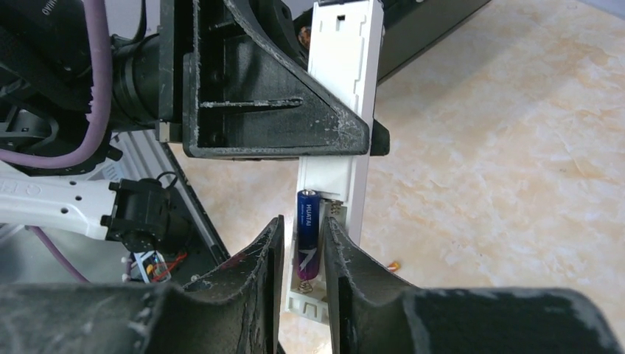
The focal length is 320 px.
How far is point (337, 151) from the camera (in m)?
0.135
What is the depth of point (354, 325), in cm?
6.6
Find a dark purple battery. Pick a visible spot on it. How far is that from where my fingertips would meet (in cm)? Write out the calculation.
Where the fingertips would meet: at (304, 223), depth ~ 14.9 cm
Dark purple battery: at (309, 198), depth ~ 14.3 cm
Ahead = object depth - fingertip depth = 14.3 - 14.9 = -0.6 cm
Right of the fingertips ~ 0.2 cm
Down from the fingertips ~ -1.2 cm
Distance = sqrt(ahead**2 + right**2 + down**2) = sqrt((-0.6)**2 + 0.2**2 + (-1.2)**2) = 1.4 cm
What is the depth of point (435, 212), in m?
0.441
